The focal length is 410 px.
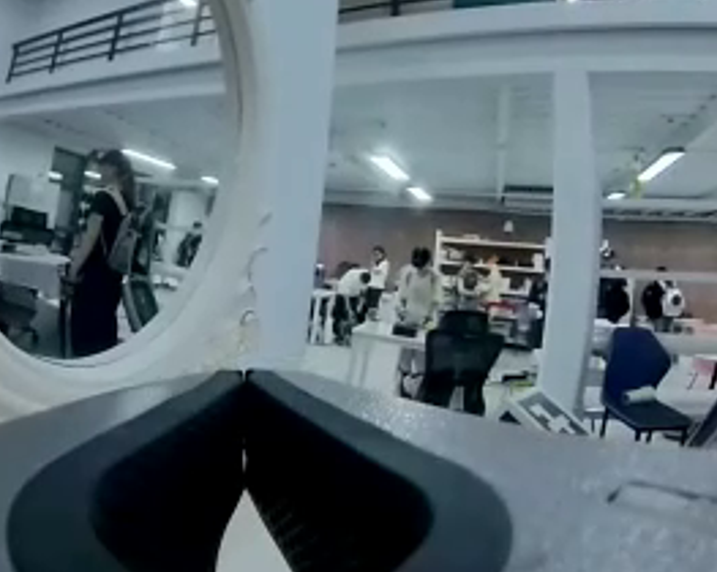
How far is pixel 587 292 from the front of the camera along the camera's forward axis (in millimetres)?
2442

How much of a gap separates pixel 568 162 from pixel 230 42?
2.43 meters

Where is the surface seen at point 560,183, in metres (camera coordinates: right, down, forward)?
(1.242, -0.556, 2.453)

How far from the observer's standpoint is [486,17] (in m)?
2.42

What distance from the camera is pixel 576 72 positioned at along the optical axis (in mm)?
2338

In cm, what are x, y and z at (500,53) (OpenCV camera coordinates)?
(101.7, -146.4, 246.8)

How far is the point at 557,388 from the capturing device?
252.2cm

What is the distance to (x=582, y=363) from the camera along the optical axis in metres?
2.48

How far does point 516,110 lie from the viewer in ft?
10.02

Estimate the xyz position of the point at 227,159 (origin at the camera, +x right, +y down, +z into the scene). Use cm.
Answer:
(-20.4, -19.7, 60.8)

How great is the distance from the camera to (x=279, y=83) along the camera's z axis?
0.70 meters

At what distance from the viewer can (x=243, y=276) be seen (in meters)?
0.65

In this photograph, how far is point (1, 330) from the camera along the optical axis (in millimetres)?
274

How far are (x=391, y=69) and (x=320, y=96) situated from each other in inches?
84.62
